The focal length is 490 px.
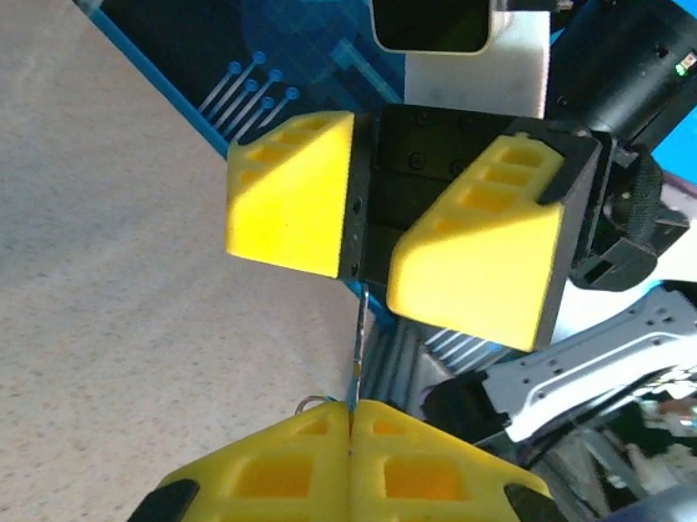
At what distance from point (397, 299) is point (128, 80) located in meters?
0.702

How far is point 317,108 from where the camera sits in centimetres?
74.4

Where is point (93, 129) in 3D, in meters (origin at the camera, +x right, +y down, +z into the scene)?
(-0.289, -0.149, 0.540)

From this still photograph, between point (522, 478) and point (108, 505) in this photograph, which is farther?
point (108, 505)

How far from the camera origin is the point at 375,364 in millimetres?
686

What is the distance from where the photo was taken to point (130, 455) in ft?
1.111

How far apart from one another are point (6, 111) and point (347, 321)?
1.519 feet

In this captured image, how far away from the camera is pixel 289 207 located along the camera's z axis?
139mm

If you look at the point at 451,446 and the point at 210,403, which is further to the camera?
the point at 210,403

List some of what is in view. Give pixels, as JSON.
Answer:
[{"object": "thin dark metal key", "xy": [360, 346]}]

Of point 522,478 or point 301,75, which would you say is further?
point 301,75

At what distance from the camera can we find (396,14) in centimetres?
15.8

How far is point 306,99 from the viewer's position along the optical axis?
2.439ft

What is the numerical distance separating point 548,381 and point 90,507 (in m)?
0.375

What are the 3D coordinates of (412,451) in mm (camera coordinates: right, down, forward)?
(9, 28, 72)

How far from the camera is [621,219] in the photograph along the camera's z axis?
242 millimetres

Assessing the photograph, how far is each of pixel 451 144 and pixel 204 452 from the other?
32.7 centimetres

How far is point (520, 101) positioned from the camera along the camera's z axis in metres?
0.161
